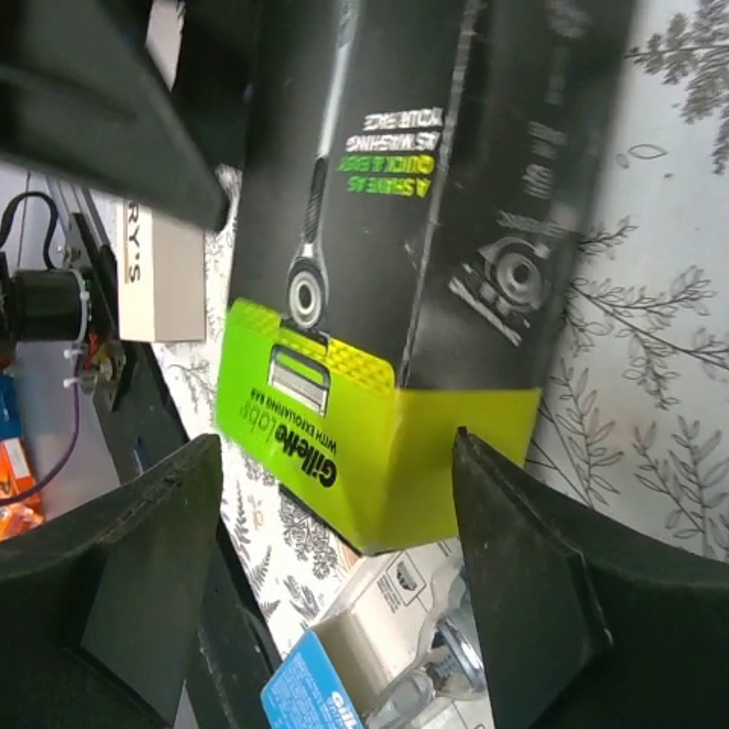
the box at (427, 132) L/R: Right
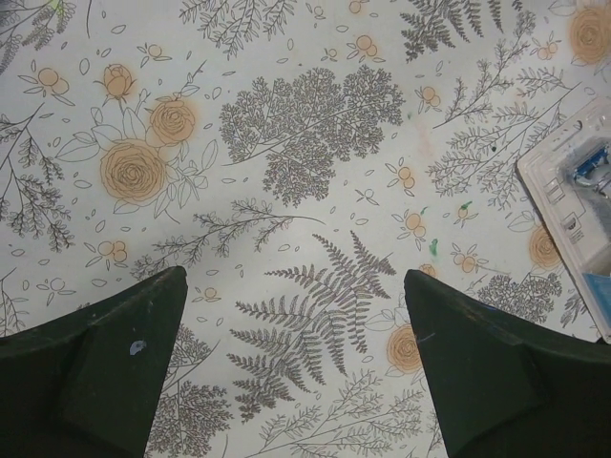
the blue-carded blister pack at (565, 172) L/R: Right
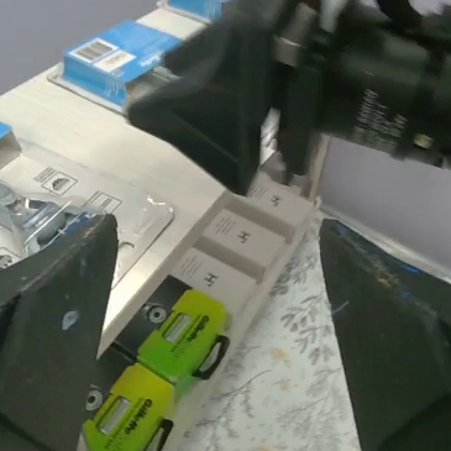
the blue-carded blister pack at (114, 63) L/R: Left
